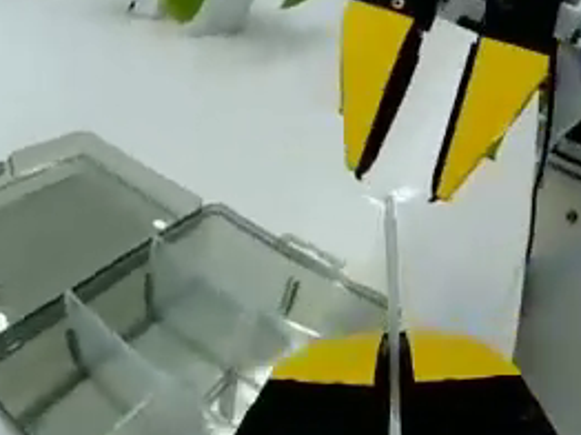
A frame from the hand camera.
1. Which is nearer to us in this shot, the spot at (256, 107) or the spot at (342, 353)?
the spot at (342, 353)
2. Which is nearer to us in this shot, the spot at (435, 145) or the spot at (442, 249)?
the spot at (442, 249)
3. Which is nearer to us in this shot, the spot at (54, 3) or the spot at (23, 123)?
the spot at (23, 123)
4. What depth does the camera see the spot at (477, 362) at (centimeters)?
8.9 centimetres
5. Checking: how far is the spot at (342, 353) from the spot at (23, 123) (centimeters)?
34.1 centimetres
